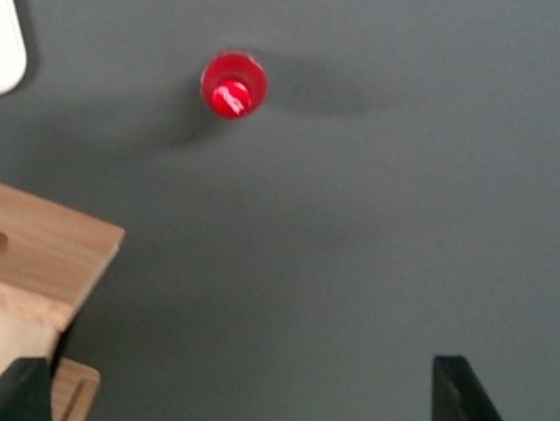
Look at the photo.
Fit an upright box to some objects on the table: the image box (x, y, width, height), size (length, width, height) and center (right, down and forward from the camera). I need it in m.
red bottle: [200, 51, 67, 69], [0.049, 0.038, 0.183], [-0.038, -0.110, 0.526] m

